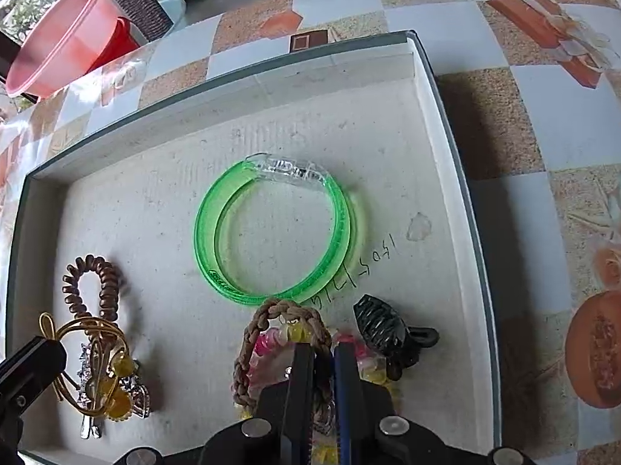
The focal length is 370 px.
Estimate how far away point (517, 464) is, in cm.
6.2
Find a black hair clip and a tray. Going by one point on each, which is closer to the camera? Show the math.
Black hair clip: at (385, 333), depth ≈ 14.4 cm
Tray: at (358, 110), depth ≈ 18.7 cm
Depths: 14.4 < 18.7
Closer: black hair clip
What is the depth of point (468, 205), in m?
0.130
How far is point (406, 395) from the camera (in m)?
0.150
